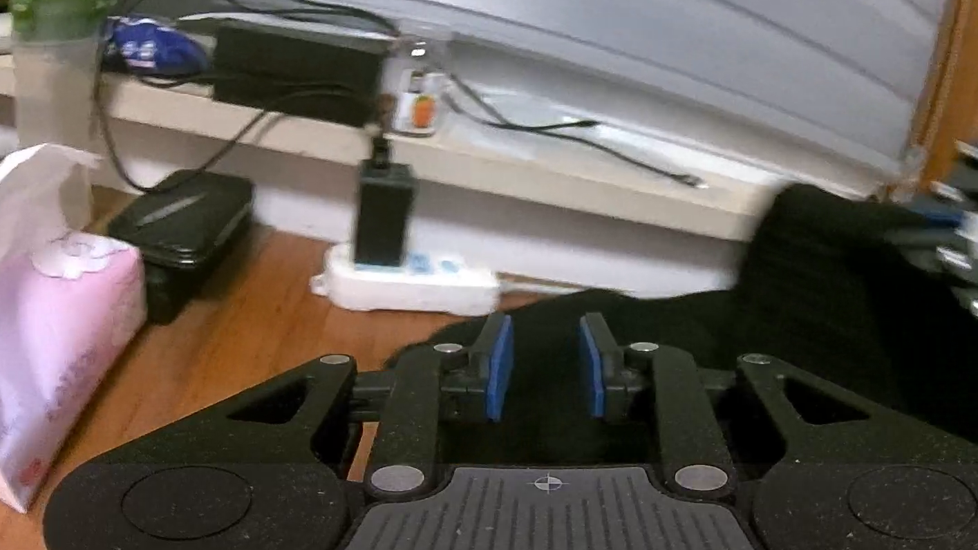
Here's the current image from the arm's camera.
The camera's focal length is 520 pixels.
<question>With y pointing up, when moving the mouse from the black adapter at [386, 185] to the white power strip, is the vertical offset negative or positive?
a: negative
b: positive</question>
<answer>a</answer>
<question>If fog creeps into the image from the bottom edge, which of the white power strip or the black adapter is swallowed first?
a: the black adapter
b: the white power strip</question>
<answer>b</answer>
